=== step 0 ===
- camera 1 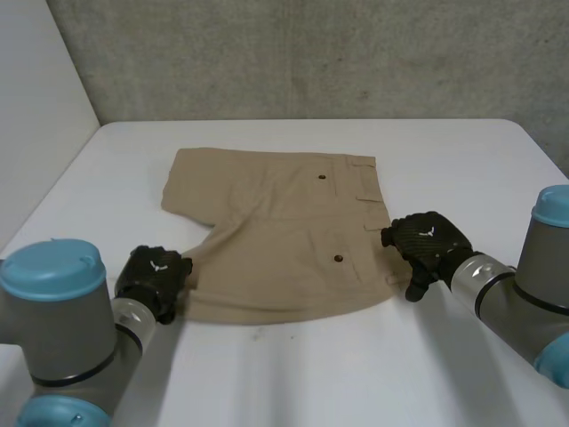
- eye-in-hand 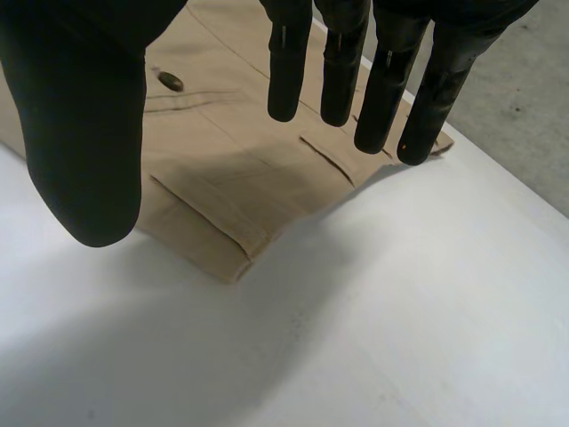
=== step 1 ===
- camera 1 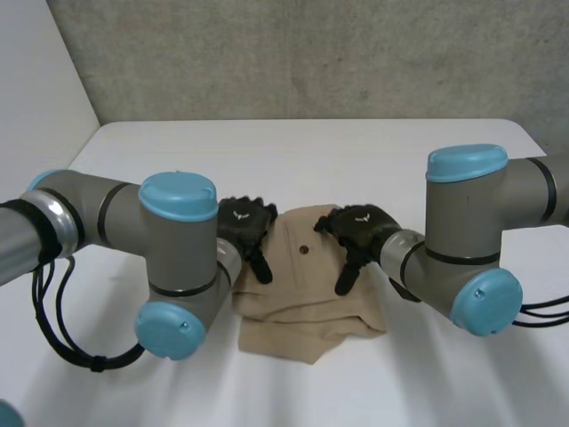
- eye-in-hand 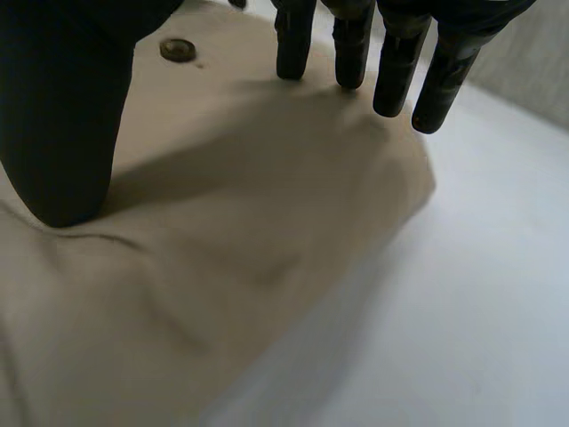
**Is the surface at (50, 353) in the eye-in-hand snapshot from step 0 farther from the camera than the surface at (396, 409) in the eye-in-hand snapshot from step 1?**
no

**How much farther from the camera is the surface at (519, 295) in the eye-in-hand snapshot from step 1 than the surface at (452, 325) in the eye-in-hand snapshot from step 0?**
4.1 inches

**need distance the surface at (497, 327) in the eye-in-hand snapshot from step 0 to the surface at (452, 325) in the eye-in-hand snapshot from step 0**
roughly 1.7 inches

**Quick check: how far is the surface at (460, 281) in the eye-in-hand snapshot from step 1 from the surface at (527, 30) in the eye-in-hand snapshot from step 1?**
roughly 16.8 inches

